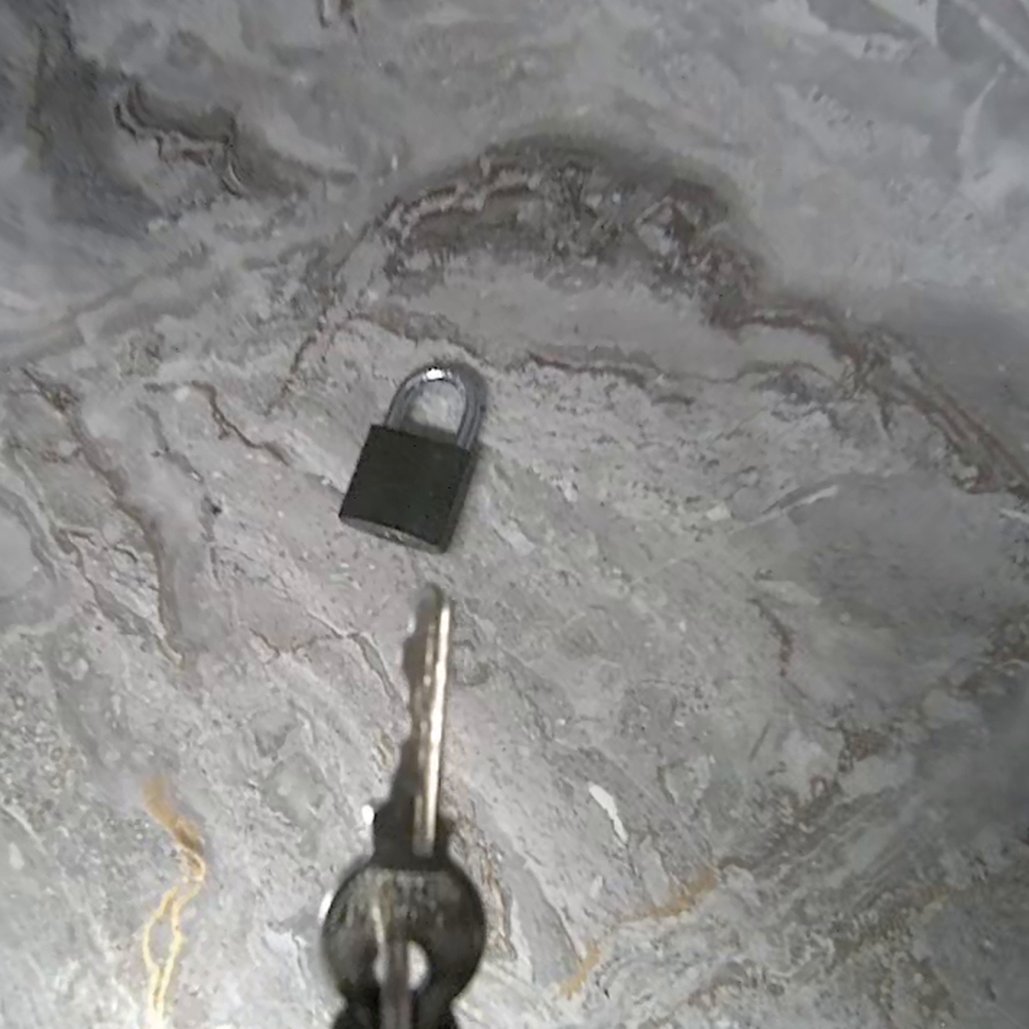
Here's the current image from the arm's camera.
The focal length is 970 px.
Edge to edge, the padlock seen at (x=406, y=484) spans 0.032 m.
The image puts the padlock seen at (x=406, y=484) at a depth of 0.273 m.
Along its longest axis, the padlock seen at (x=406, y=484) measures 0.053 m.
